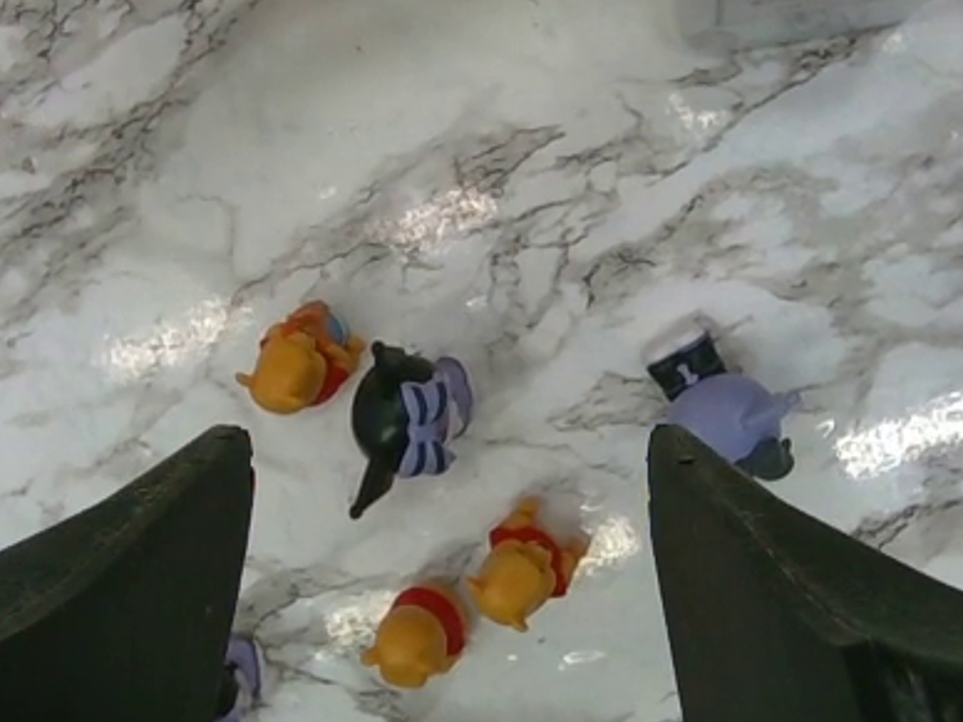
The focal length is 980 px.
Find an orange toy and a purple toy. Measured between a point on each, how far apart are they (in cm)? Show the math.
Orange toy: pixel (524, 571), depth: about 30.3 cm
Purple toy: pixel (735, 415), depth: about 29.3 cm
Difference across the image: about 8.0 cm
Depth difference = 30.3 - 29.3 = 1.0 cm
Straight-line distance = sqrt(difference across the image^2 + depth difference^2) = sqrt(8.0^2 + 1.0^2) = 8.1 cm
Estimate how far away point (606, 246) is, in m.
0.33
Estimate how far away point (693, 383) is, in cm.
30.7
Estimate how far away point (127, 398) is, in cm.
37.7
